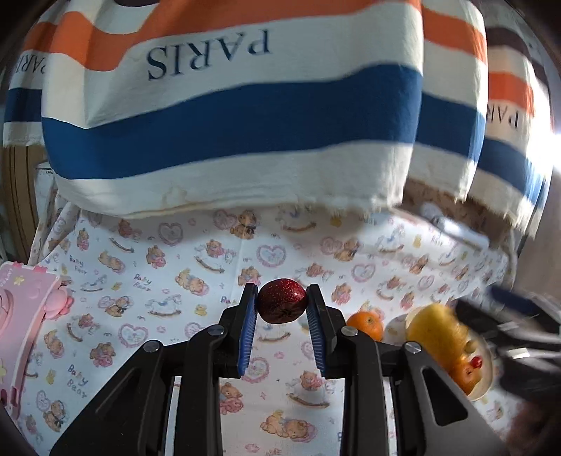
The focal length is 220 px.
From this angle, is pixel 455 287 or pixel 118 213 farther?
pixel 455 287

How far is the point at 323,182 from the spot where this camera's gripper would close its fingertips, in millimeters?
86

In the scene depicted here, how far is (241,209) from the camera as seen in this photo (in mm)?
244

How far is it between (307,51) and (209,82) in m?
0.090

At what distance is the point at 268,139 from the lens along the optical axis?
0.164 m

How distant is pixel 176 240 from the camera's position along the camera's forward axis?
0.252m

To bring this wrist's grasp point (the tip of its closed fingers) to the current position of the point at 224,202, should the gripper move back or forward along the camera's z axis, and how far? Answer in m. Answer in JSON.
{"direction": "forward", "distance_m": 0.054}

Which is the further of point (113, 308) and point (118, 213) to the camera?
point (113, 308)

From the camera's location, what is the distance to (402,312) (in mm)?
301

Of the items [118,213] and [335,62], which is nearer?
[335,62]

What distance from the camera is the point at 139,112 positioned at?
0.499 ft

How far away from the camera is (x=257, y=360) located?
194 mm

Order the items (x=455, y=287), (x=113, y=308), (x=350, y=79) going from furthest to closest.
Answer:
1. (x=455, y=287)
2. (x=113, y=308)
3. (x=350, y=79)

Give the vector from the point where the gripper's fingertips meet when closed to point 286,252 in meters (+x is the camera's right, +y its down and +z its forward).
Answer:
(0.009, -0.013, 0.134)

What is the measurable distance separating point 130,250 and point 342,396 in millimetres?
315

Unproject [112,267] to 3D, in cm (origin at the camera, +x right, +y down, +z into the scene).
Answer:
(-24.5, 4.8, 24.3)

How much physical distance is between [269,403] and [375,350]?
0.150 m

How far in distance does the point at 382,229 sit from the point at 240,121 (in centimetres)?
21.0

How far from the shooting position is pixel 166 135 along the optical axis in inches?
6.38

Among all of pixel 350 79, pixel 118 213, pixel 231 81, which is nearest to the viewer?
pixel 350 79

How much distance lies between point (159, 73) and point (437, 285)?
1.615ft

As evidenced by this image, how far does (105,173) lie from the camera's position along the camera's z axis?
157mm

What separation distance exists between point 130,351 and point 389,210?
14.18 inches

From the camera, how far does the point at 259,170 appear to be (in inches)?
6.83

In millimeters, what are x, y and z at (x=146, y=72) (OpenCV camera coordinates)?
(-125, -152, 129)

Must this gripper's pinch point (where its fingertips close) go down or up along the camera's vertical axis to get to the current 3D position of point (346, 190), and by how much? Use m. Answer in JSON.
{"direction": "up", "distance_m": 0.065}

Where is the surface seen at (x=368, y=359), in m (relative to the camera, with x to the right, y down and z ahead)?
(0.029, 0.041, 0.057)
